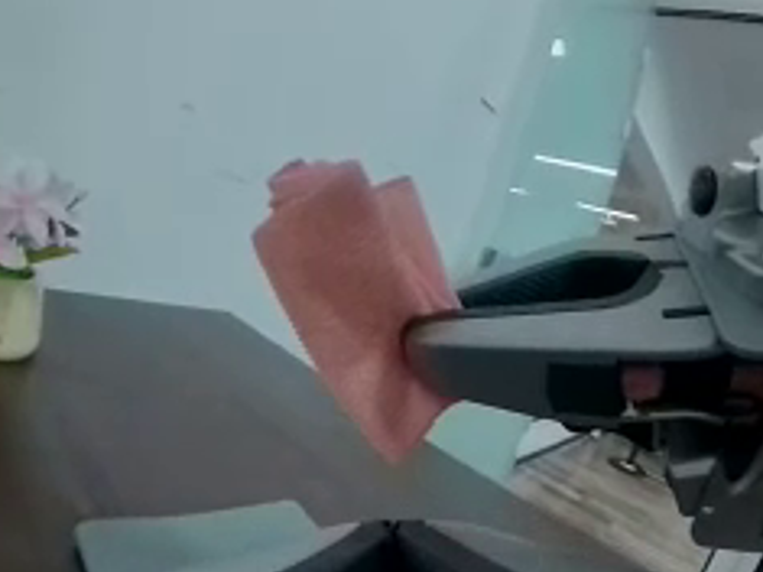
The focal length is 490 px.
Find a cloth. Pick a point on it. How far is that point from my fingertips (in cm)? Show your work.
Where the fingertips would meet: at (428, 513), depth: about 11.0 cm
Cloth: at (358, 297), depth: about 16.7 cm
Forward = object depth - fingertip depth = 16.7 - 11.0 = 5.7 cm
Right of the fingertips: about -2.0 cm
Down from the fingertips: about -5.0 cm
Straight-line distance = sqrt(forward^2 + right^2 + down^2) = sqrt(5.7^2 + (-2.0)^2 + (-5.0)^2) = 7.8 cm
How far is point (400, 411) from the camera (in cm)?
17.1
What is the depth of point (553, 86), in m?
1.614
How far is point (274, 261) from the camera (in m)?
0.161
